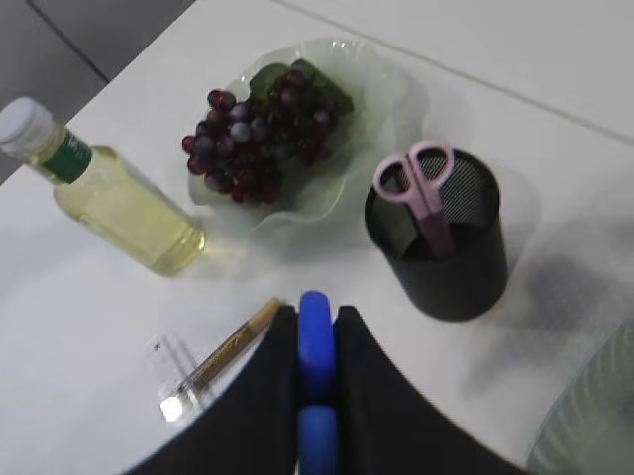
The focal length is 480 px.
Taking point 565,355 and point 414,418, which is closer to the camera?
point 414,418

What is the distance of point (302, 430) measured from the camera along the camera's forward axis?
8.8cm

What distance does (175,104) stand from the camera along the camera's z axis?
2.095 feet

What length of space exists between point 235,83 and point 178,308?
0.240 metres

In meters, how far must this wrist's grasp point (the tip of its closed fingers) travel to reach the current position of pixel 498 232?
0.211

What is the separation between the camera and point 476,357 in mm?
344

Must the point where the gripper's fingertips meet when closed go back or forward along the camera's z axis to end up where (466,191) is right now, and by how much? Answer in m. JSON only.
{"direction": "forward", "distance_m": 0.209}

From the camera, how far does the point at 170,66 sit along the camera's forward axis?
27.07 inches

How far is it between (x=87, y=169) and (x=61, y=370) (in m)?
0.228

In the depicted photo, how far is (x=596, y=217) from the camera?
36.1cm

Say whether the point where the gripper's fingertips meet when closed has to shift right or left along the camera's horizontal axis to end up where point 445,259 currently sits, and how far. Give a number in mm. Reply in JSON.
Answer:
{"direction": "right", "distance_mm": 74}

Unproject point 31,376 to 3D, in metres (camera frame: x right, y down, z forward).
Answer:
(-0.290, 0.160, 0.496)

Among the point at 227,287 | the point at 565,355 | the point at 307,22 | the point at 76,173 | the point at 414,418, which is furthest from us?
the point at 307,22

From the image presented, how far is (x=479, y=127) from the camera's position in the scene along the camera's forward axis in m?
0.439

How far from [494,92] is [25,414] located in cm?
54.0

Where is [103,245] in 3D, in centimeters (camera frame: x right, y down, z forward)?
(-24.3, 3.1, 55.4)

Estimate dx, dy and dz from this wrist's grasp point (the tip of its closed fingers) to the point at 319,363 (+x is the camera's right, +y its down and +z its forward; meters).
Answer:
(0.001, 0.002, -0.028)

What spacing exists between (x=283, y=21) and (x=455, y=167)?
41.0 centimetres

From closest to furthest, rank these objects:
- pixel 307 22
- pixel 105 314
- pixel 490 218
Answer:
1. pixel 490 218
2. pixel 105 314
3. pixel 307 22

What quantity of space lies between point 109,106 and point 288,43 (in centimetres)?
28.4

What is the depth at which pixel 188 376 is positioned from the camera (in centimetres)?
41.0

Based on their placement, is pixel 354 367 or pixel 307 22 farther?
pixel 307 22

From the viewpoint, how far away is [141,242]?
1.450 feet

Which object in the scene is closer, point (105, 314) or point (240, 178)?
point (240, 178)

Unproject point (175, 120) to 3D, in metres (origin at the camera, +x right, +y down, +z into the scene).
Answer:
(-0.181, -0.125, 0.621)

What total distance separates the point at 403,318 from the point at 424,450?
322 mm

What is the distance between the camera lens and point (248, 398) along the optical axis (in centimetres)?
7.9
